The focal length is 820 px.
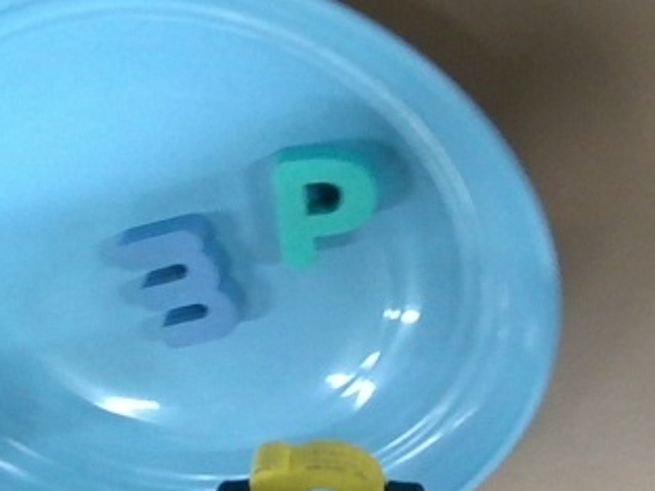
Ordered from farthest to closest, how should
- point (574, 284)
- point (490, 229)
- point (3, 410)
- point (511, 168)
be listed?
point (3, 410), point (574, 284), point (490, 229), point (511, 168)

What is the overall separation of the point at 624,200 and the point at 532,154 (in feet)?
0.096

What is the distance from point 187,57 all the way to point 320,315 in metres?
0.081

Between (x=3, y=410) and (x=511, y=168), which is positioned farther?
(x=3, y=410)

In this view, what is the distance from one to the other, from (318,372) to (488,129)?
0.100m

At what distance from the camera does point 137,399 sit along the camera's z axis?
9.75 inches

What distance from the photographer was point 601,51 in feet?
0.613

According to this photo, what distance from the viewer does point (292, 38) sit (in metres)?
0.179

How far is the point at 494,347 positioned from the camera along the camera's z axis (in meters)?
0.217

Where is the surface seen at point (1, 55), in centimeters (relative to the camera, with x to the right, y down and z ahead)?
(-7.4, -4.3, 18.7)

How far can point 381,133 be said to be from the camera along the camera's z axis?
194 mm

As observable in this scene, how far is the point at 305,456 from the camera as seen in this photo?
159mm

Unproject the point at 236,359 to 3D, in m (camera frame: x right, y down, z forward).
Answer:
(-0.026, 0.033, 0.238)

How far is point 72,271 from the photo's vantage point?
0.223m

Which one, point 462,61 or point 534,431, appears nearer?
point 462,61

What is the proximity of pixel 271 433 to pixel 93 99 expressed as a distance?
0.115 meters

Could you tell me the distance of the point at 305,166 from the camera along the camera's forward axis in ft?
0.636

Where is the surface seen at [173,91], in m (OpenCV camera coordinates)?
(-0.036, -0.036, 0.192)

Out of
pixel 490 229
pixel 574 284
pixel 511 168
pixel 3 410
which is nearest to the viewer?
pixel 511 168

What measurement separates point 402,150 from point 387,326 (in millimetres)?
56

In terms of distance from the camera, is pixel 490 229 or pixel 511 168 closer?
pixel 511 168

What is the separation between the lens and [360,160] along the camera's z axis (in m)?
0.195

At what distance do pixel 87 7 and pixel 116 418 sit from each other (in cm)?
12.8
